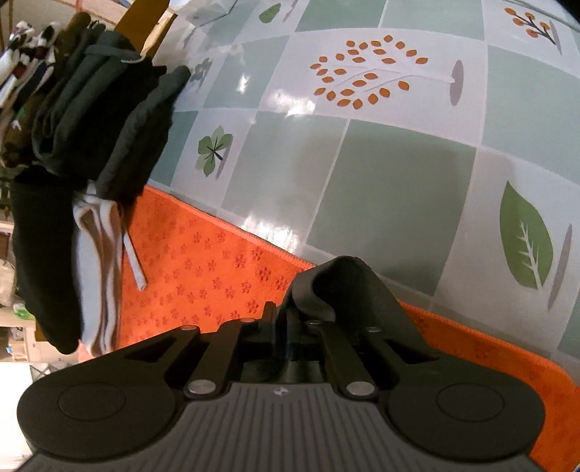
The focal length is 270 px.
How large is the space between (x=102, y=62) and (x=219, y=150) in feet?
0.678

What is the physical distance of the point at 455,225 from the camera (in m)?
0.139

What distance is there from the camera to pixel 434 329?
0.449ft

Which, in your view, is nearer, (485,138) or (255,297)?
(485,138)

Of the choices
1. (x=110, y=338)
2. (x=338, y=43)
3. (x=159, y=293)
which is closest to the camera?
(x=338, y=43)

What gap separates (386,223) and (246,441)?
0.499ft

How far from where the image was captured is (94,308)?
317 mm

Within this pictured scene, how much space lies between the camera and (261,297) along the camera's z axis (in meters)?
0.207

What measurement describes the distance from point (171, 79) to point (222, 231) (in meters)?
0.245

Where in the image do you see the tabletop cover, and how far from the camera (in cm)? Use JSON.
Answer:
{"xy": [398, 174], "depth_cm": 16.1}

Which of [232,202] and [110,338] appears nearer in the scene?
[232,202]

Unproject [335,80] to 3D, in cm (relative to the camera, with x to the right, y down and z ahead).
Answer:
(4.4, -13.6, 19.3)

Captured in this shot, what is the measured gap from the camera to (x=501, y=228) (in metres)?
0.121

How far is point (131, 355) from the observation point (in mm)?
68

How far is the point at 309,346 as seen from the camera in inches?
3.48

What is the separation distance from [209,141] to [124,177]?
0.451 ft

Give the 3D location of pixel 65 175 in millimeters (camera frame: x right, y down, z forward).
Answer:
(-274, -87, 251)

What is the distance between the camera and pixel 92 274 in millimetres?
308
